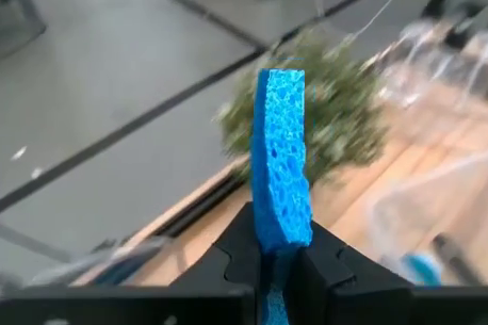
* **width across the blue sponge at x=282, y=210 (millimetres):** 13
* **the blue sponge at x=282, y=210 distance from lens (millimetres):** 80
